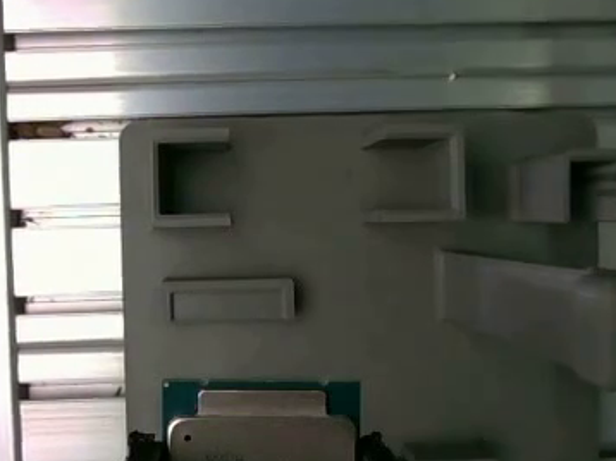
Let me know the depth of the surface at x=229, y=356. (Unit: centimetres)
About 30.4 centimetres.
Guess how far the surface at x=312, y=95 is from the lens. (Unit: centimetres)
About 31.4 centimetres.
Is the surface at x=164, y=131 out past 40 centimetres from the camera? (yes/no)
No.
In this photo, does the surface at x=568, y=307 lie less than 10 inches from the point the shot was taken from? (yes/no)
Yes.
